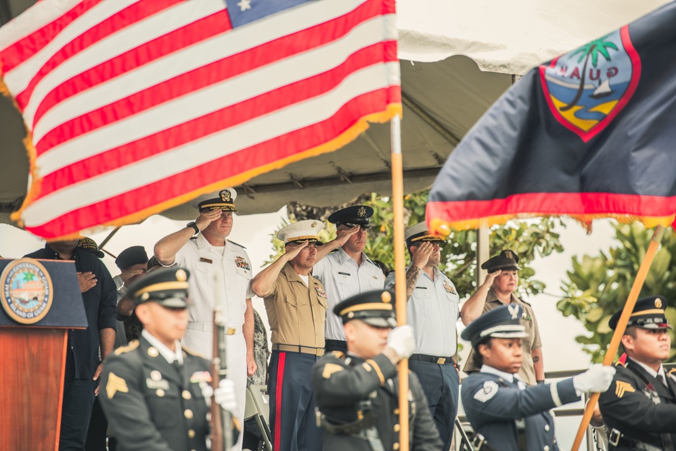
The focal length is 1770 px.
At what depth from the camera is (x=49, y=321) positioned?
10922 millimetres

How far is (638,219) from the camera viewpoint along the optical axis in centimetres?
1015

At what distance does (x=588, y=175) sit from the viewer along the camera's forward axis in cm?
1037

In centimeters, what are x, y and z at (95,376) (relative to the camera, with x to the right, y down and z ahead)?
(-179, 112, 1309)

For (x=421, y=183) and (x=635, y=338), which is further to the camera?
(x=421, y=183)

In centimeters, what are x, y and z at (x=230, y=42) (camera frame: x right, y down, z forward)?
(-63, -107, 1040)

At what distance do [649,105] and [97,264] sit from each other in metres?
5.15

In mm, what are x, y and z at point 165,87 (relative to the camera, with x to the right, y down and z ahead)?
(-1015, -812, 10422)

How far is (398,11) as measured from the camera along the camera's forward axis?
1174 cm

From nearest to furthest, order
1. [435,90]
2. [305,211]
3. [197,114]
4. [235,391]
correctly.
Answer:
1. [197,114]
2. [235,391]
3. [435,90]
4. [305,211]

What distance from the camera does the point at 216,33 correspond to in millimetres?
10445

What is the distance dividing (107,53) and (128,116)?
0.50m

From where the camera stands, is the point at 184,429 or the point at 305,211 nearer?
the point at 184,429

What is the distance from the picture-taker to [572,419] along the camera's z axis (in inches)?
637

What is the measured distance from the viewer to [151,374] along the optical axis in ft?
28.0

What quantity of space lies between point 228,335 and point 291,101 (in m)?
3.16

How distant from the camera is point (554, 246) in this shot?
2425 centimetres

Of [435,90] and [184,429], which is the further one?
[435,90]

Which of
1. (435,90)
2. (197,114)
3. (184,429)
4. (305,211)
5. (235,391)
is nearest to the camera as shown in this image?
(184,429)

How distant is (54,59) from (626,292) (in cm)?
1708

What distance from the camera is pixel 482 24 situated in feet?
39.7

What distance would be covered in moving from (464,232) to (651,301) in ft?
43.9

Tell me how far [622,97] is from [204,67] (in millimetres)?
2449
